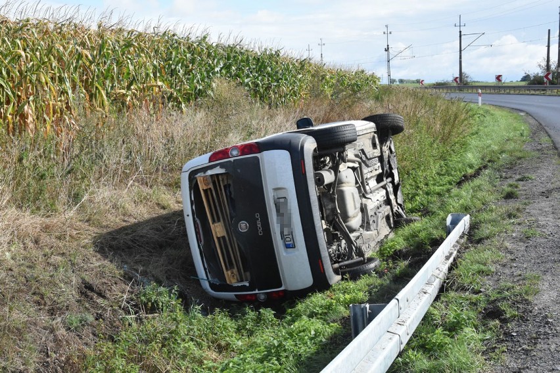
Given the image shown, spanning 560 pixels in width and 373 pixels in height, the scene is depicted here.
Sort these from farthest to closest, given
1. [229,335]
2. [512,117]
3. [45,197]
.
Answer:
[512,117] > [45,197] > [229,335]

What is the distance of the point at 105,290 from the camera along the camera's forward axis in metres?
5.73

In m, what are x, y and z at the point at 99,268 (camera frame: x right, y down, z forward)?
(-1.79, 0.82, 5.95)

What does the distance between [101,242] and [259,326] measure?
1975 millimetres

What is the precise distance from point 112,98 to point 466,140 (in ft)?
33.9

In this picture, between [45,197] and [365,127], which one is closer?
[45,197]

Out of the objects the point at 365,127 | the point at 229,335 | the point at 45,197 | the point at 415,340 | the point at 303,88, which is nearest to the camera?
the point at 415,340

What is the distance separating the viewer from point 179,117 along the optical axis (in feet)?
32.2

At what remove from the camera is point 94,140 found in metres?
7.83

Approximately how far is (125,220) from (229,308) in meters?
1.82

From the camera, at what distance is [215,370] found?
486 cm

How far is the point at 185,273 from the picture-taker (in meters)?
6.73

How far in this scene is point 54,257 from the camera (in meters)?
5.76

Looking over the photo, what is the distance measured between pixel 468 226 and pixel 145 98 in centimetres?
552

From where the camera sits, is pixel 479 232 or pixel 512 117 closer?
pixel 479 232

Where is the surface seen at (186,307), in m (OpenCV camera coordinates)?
(-0.96, 1.25, 6.23)

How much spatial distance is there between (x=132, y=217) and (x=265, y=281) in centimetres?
227

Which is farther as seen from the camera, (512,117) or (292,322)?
(512,117)

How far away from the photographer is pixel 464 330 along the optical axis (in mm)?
4309

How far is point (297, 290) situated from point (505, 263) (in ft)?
6.54

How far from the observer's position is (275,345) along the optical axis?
4859 millimetres

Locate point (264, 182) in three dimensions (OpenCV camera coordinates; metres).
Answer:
(-0.15, -0.03, 5.72)

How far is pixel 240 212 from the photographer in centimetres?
581
